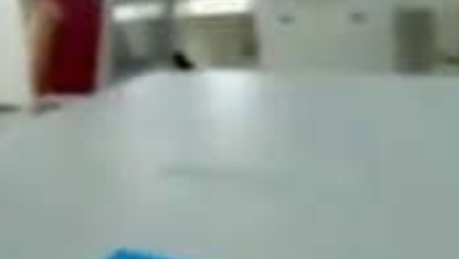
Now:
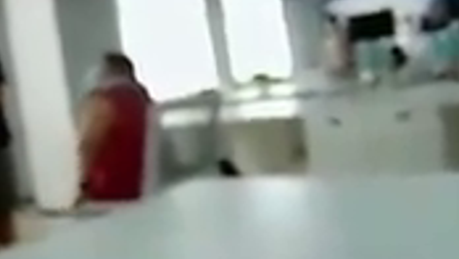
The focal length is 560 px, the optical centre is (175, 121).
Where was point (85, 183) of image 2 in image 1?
[36, 77]
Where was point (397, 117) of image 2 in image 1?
[350, 18]
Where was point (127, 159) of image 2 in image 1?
[81, 55]
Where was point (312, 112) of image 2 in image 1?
[264, 9]
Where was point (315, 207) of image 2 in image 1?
[273, 101]
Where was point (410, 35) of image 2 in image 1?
out of view
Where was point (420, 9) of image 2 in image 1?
out of view
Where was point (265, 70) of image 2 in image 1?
out of view
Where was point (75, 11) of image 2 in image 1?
out of view
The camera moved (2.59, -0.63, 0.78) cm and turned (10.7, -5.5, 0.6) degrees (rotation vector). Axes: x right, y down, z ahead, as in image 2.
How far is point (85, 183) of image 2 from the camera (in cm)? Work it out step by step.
Match in image 1: (36, 77)
Lens distortion: small
With the camera's turn undone = (36, 77) rotated by (-10.7, 5.5, -0.6) degrees = (92, 183)
Shift in x = 92 - 85 = 7 px, too small to triangulate
Estimated depth ≈ 201.9 cm
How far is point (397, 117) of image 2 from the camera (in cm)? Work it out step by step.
Match in image 1: (350, 18)
Lens distortion: too large to triangulate
Estimated depth ≈ 264.5 cm
